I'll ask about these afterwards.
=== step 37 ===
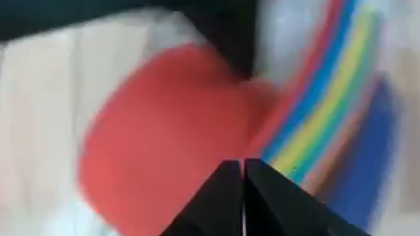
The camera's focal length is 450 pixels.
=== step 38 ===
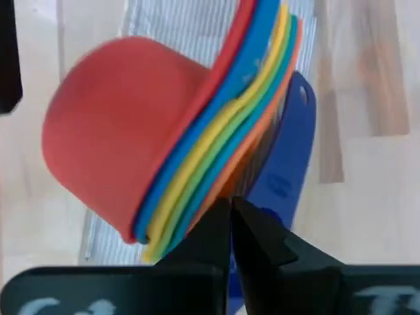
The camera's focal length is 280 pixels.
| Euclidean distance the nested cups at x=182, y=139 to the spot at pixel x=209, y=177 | 1.6 cm. |
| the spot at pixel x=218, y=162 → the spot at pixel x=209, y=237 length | 3.0 cm. |
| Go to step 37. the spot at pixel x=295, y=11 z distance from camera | 22.3 cm. |
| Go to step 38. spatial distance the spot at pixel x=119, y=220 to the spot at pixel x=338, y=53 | 16.5 cm. |
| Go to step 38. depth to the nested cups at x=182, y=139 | 9.0 cm. |
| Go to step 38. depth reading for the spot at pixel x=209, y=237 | 7.1 cm. |
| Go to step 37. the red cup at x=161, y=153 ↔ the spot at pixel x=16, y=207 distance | 12.8 cm. |
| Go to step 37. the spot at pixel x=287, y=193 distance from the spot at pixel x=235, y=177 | 1.3 cm. |
